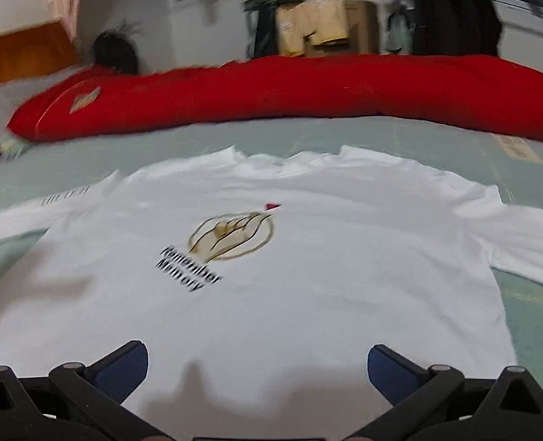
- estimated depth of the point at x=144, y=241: 32cm
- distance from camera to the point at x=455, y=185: 37cm
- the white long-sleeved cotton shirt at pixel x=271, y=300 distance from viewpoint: 24cm
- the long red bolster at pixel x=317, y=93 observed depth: 66cm
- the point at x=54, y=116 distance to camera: 93cm
